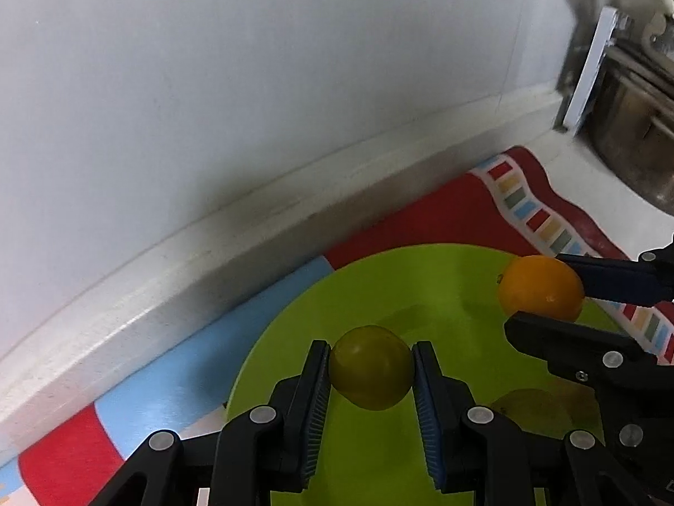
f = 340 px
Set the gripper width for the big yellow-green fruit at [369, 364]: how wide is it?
3 cm.
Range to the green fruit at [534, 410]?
11 cm.
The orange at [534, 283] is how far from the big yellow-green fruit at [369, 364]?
7 cm.
